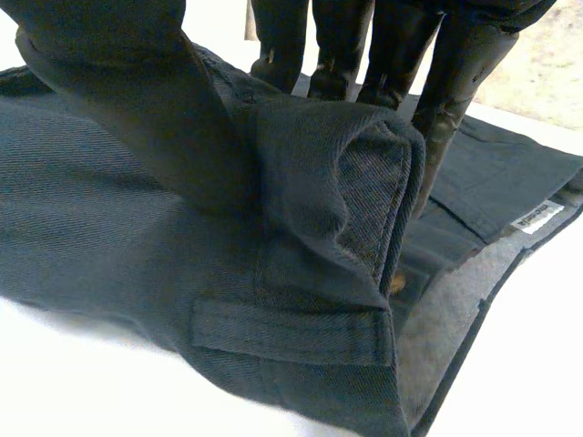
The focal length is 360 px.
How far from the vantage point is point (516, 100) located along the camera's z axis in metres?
0.61

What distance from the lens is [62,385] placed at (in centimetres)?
15.3
